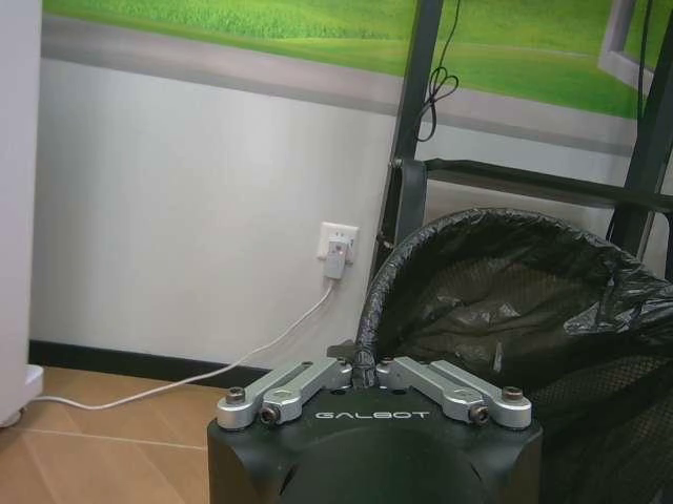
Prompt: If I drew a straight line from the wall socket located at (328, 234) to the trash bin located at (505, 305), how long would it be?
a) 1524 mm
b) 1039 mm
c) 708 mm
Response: c

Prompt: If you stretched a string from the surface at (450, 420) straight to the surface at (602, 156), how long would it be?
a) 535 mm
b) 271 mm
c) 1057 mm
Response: c

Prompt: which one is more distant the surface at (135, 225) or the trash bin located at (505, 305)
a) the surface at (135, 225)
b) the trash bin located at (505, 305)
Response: a

